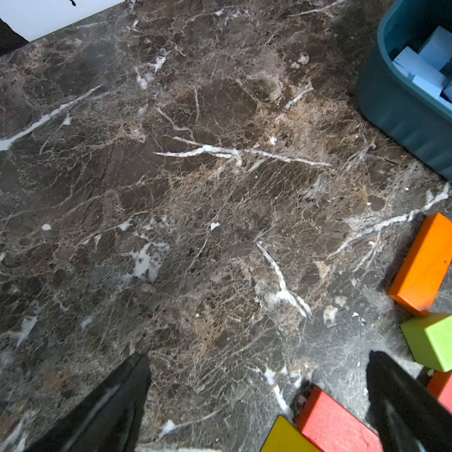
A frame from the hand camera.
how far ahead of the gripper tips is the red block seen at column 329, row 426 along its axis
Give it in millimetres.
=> Approx. 35 mm
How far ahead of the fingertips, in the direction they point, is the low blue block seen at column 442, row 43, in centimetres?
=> Approx. 26.4 cm
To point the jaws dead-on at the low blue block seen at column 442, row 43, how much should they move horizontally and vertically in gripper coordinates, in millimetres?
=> Right by 205 mm, up by 123 mm
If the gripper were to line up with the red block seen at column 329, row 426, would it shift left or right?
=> Right
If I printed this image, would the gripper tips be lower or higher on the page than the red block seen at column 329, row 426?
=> Higher
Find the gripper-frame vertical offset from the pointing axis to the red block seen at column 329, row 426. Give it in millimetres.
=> Down by 114 mm
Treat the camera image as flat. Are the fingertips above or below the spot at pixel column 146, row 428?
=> Above
